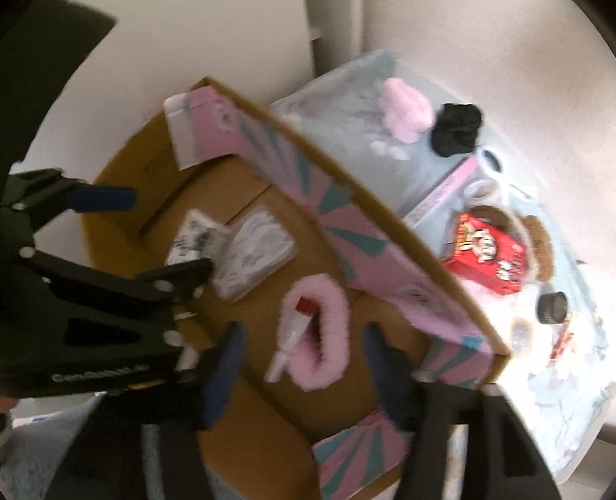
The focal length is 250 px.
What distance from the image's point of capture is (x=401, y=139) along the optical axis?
10.46 inches

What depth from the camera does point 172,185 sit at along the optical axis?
261 millimetres

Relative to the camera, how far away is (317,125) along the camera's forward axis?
279 millimetres

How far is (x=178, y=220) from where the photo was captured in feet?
0.85

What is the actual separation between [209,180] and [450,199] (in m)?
0.27

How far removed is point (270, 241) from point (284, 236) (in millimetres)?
14

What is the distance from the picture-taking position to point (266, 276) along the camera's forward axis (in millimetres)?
235

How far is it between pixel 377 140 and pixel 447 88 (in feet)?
0.57

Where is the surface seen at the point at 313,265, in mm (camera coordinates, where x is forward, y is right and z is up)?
(235, 5, -15)

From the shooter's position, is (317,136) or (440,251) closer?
(440,251)

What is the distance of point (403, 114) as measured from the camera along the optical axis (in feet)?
0.82

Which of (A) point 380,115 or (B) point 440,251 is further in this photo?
(A) point 380,115

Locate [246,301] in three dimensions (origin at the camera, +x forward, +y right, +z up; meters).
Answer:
(0.233, -0.059, -0.050)

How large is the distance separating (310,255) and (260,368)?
0.390 ft

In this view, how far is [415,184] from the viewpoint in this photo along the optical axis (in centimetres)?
24.8

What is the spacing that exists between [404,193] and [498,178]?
138 millimetres

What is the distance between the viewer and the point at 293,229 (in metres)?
0.24

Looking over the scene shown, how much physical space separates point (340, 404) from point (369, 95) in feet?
1.22

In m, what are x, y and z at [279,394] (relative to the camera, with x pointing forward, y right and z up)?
(0.209, -0.026, -0.137)

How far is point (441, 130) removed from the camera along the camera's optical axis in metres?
0.25
